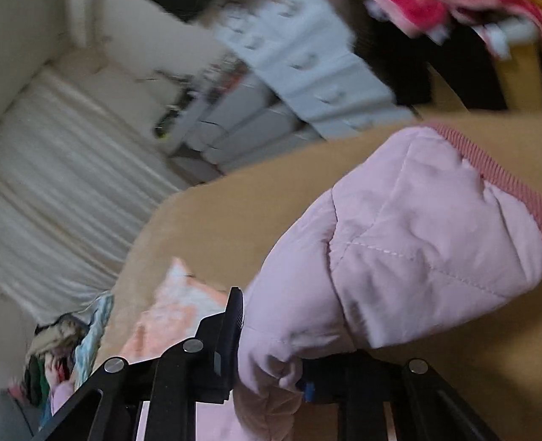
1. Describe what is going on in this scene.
A black gripper is at a crumpled piece of pale fabric above a tan surface. More cloth lies on the surface and at the left edge, and a pale unit with drawers is blurred in the background.
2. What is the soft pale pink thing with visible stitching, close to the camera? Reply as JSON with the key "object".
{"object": "piece of clothing"}
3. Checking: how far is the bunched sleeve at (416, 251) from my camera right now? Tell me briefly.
Looks like 0.2 ft.
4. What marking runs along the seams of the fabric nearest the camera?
Lines of stitching
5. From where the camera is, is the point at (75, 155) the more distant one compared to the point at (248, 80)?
Yes
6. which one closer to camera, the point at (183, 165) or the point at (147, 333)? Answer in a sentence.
It's the point at (147, 333).
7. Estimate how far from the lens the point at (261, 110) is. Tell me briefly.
4.2 ft, roughly.
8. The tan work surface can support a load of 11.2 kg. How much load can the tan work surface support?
The tan work surface can support 11.2 kg.
